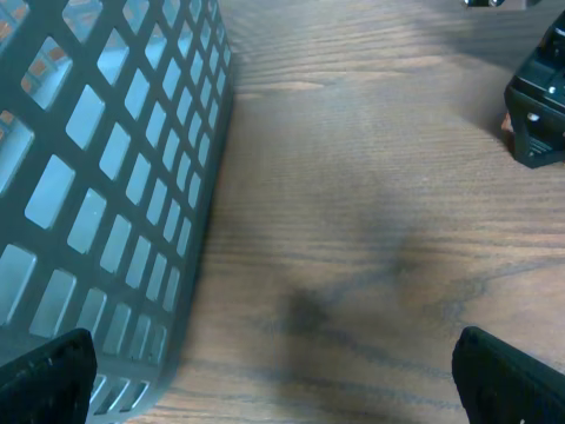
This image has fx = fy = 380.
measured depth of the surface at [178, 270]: 23.6 cm
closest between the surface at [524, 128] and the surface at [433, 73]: The surface at [524, 128]
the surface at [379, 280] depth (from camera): 25.6 cm
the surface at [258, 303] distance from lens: 26.5 cm
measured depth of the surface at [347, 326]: 24.5 cm
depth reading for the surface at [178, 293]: 24.0 cm
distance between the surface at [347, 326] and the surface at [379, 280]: 3.7 cm
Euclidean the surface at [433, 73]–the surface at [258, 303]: 24.5 cm
